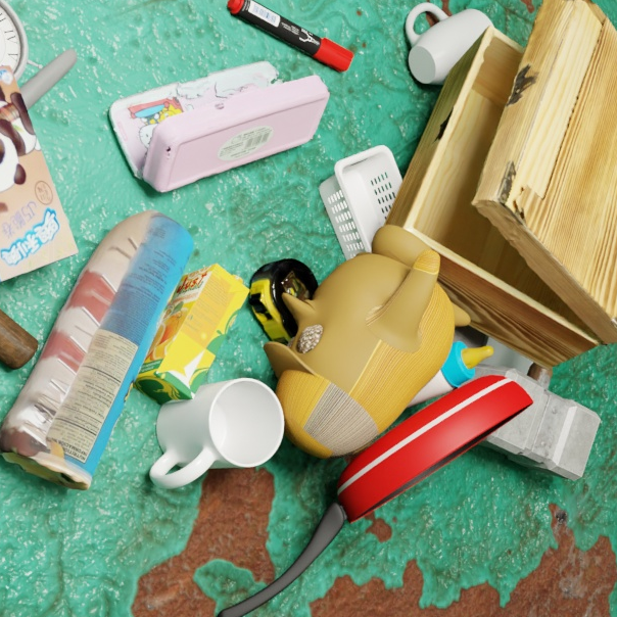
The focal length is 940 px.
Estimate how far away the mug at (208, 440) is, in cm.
79.8
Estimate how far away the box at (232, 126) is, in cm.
87.1
